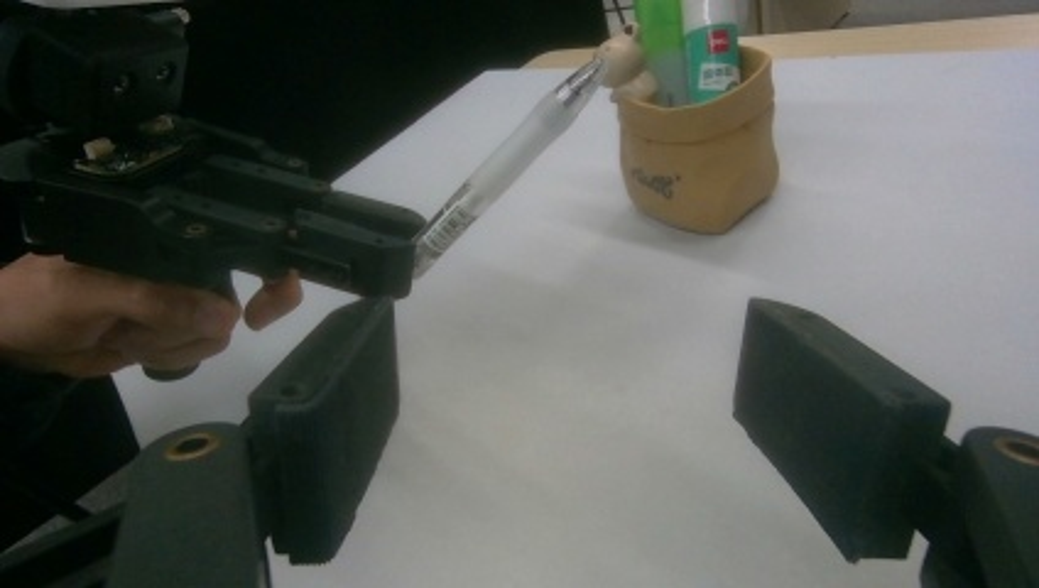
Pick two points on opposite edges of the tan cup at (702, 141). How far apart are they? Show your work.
Actual size: about 7.6 cm
Endpoints: (620, 146), (771, 137)
Size in the image = sqrt((771 - 620)^2 + (146 - 137)^2) = 151 px
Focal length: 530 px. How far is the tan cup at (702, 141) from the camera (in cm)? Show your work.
Depth = focal length * actual size / size in the image = 530 * 7.6 / 151 = 26.7 cm
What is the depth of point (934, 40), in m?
0.39
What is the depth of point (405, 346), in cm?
31.3
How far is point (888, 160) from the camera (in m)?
0.28
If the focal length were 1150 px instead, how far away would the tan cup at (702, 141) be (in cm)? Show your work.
Depth = focal length * actual size / size in the image = 1150 * 7.6 / 151 = 57.9 cm
